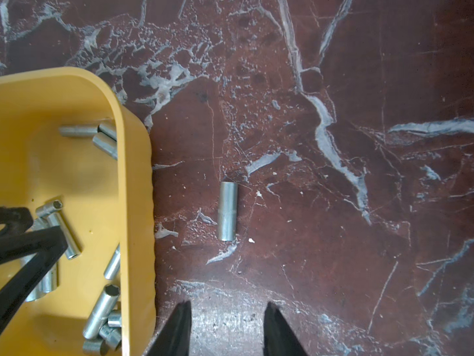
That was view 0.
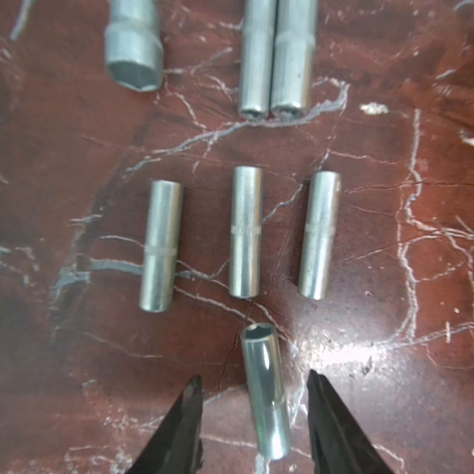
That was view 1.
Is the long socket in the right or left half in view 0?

Left.

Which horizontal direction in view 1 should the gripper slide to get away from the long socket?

Right.

